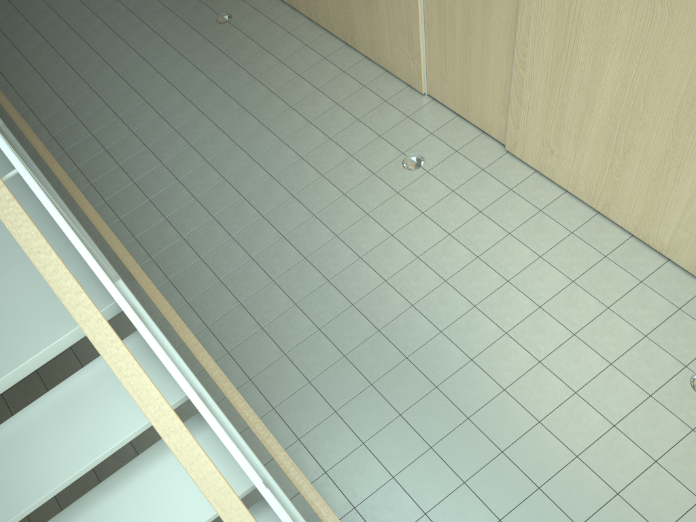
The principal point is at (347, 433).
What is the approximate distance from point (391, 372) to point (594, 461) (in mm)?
1456

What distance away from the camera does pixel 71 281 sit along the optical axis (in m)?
1.89

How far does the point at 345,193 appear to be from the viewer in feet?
16.1

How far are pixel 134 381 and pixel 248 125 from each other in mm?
4595

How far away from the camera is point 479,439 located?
12.4 feet

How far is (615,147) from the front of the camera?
3.89 m

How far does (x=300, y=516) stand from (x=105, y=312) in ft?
4.35

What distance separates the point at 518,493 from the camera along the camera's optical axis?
3600mm

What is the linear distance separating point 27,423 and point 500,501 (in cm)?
264

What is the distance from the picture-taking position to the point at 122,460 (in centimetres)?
417

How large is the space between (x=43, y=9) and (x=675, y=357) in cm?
814

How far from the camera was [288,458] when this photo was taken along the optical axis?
9.86 ft

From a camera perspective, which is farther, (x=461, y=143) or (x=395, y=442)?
(x=461, y=143)

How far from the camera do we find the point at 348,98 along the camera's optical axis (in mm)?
5414

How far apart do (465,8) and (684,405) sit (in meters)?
3.25

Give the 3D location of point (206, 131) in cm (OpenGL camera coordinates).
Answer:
(-136, 291, -555)

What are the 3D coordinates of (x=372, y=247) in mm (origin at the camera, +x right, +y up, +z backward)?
(198, 1487, -4614)

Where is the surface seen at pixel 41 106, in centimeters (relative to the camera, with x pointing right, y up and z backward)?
(-328, 350, -617)

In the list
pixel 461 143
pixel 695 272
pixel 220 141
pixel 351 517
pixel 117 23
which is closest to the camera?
pixel 351 517

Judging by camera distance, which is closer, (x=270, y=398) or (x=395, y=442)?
(x=395, y=442)

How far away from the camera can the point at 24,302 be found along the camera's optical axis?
2777mm

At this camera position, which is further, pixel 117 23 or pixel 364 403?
pixel 117 23

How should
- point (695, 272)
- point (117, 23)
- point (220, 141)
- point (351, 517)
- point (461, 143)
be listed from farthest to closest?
1. point (117, 23)
2. point (220, 141)
3. point (461, 143)
4. point (695, 272)
5. point (351, 517)
